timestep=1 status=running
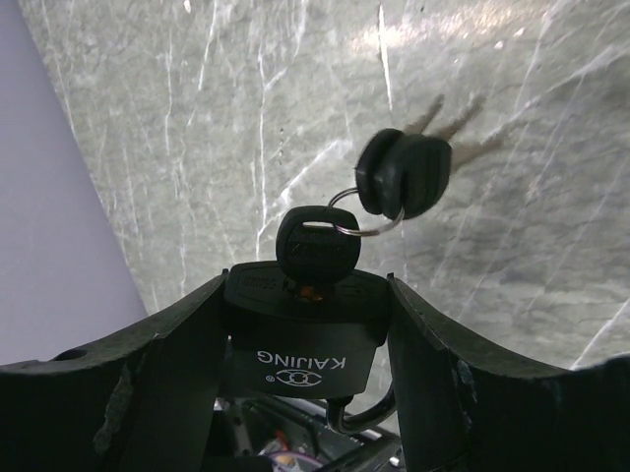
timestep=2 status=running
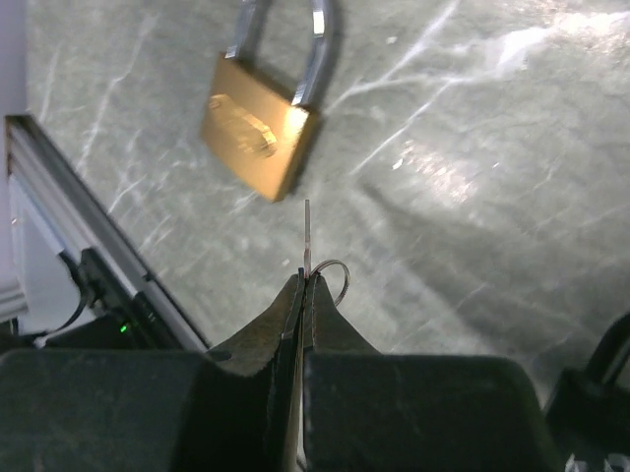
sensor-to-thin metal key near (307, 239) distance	0.208 m
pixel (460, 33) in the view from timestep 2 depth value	0.138 m
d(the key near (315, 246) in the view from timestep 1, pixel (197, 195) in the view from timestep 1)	0.340 m
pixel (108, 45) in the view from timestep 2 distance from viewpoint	0.280 m
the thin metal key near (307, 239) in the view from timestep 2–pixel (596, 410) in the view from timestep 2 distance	0.139 m
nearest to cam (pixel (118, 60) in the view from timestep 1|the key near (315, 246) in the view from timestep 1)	The key near (315, 246) in the view from timestep 1
